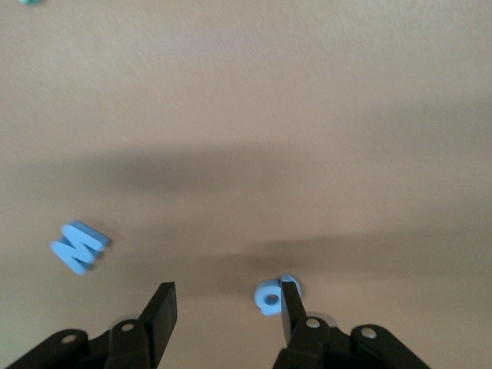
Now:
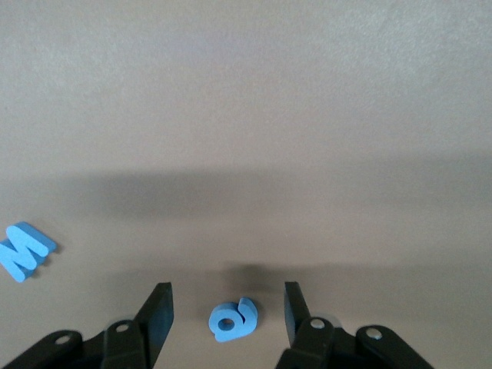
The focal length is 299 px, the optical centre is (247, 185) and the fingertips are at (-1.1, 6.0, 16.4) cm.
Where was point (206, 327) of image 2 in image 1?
[252, 303]
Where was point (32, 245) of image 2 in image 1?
[87, 241]
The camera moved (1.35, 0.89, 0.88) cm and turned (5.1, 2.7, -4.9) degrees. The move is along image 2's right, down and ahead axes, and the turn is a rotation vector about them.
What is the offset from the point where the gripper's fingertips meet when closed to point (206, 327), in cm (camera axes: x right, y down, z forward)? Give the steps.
In image 1: (252, 303)
Lens distortion: small
With the camera's turn undone = (252, 303) rotated by (-5.1, -2.7, 4.9) degrees = (226, 334)
Shift in x = 226 − 206 = 20 px
Pixels from centre = 226 − 247 = -21 px
Depth = (focal length × move right − pixels from centre × move ahead) / shift = (299 × 1.35 − (-21) × 0.88) / 20 = (403.65 − (-18.48)) / 20 = 422.13 / 20 = 21.1 cm
Right of the camera = (x − centre x) × depth / focal length = (206 − 247) × 21.1 / 299 = -2.9 cm
Down from the camera = (y − centre y) × depth / focal length = (327 − 185) × 21.1 / 299 = 10.0 cm
From the fingertips = (right, down, depth) − fingertips = (-2.9, 10.0, 21.1) − (-1.1, 6.0, 16.4) = (-1.8, 4.0, 4.7) cm
If I closed now, would that point be between the fingertips? no
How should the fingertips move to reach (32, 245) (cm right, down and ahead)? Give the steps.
In image 1: (87, 241)
Lens distortion: small
With the camera's turn undone = (87, 241) rotated by (-5.1, -2.7, 4.9) degrees = (59, 256)
Shift in x = 59 − 32 = 27 px
Pixels from centre = 59 − 247 = -188 px
Depth = (focal length × move right − pixels from centre × move ahead) / shift = (299 × 1.35 − (-188) × 0.88) / 27 = (403.65 − (-165.44)) / 27 = 569.09 / 27 = 21.1 cm
Right of the camera ≈ -15.4 cm
Down from the camera ≈ 4.3 cm
From the fingertips = (right, down, depth) − fingertips = (-15.4, 4.3, 21.1) − (-1.1, 6.0, 16.4) = (-14.3, -1.7, 4.7) cm
If I closed now, would that point be between the fingertips? no
